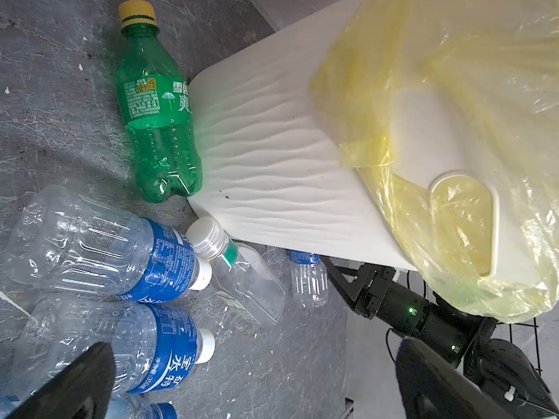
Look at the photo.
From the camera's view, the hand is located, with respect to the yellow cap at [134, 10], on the right.
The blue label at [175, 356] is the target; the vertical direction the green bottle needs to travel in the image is down.
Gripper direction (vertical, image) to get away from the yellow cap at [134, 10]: down.
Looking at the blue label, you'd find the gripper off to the right in this shot.
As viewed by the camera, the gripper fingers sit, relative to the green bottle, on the right.
